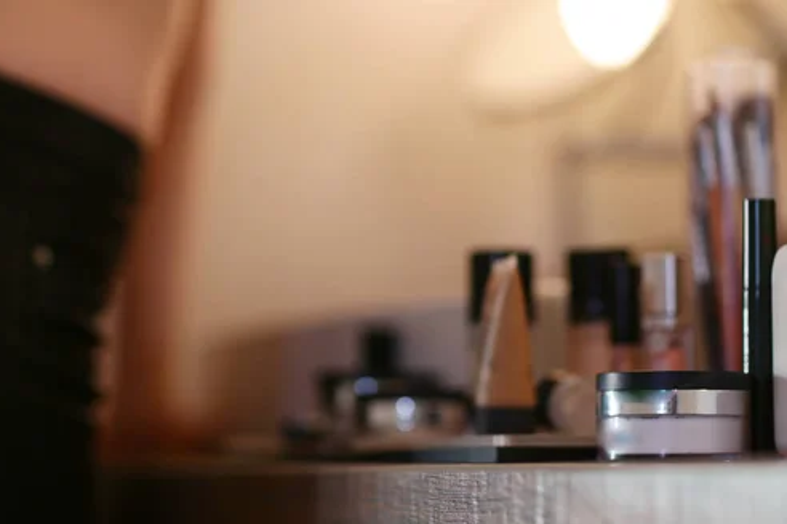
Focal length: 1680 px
The jar lid at pixel (672, 403) sits 795 millimetres from the camera.
Between the surface at (595, 289) and the round powder jar at pixel (671, 414), the distance is 284 millimetres.
Looking at the round powder jar at pixel (671, 414) and the surface at (595, 289), the one further back is the surface at (595, 289).
The distance from the camera to the surface at (640, 297) is 998 millimetres.
Seen from the camera, of the surface at (667, 315) and the surface at (7, 190) the further one is the surface at (7, 190).
From the surface at (7, 190) to the jar lid at pixel (672, 403) it is 548 millimetres.
The surface at (640, 297) and the surface at (667, 315) are 22 millimetres apart.
